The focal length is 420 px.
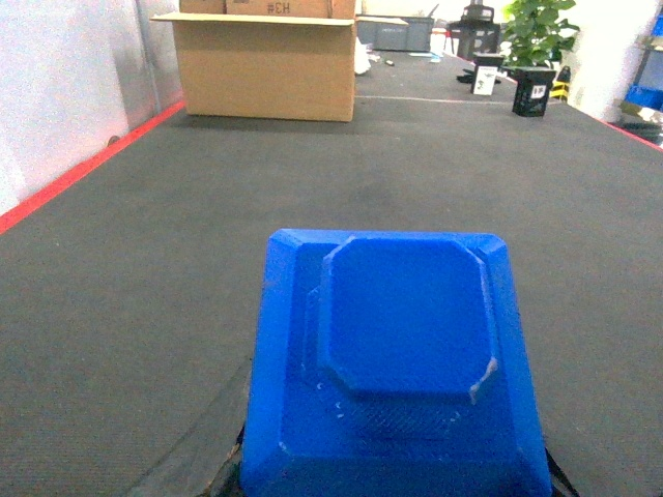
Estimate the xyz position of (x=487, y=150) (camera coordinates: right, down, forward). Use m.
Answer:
(0.347, -0.258, 0.990)

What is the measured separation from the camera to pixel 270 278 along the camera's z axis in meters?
0.070

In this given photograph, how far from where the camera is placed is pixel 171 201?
693 mm

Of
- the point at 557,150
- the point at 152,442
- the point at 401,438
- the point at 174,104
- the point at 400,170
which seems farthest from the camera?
the point at 174,104

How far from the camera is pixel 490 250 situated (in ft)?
0.240

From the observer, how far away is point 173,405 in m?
0.352

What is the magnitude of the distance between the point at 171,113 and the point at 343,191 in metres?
0.717

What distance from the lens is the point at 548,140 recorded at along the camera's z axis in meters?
1.085

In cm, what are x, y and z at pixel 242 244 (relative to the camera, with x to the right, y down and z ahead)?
(-13.5, -2.0, 57.9)

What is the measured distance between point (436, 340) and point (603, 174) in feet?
3.285

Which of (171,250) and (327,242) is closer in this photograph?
(327,242)

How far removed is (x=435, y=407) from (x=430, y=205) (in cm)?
67.6

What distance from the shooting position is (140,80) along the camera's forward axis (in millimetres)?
1072

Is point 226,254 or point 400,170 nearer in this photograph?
point 226,254

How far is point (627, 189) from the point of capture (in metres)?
0.812

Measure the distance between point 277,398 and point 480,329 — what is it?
0.110 feet

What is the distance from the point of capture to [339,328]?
6.4 cm

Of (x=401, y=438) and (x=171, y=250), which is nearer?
(x=401, y=438)

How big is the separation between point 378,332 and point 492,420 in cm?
2.1

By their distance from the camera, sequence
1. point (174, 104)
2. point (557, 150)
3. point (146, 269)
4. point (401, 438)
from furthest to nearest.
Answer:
point (174, 104)
point (557, 150)
point (146, 269)
point (401, 438)

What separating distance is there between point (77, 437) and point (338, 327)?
356mm

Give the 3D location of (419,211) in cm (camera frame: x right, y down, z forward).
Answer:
(12.8, -7.8, 68.8)

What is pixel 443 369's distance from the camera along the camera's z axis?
0.205ft
